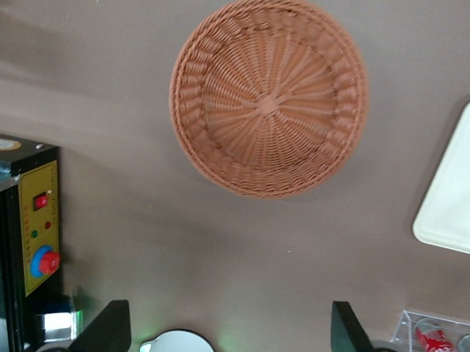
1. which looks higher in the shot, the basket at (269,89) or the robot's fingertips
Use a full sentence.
The basket at (269,89) is higher in the shot.
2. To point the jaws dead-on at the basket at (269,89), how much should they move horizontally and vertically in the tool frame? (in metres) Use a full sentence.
The alignment correction needed for the basket at (269,89) in the tool frame is 0.031 metres right and 0.155 metres up.
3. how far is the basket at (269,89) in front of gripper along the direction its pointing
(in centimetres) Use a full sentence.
The basket at (269,89) lies ahead of the gripper tips, along the gripper axis, by 41.0 centimetres.
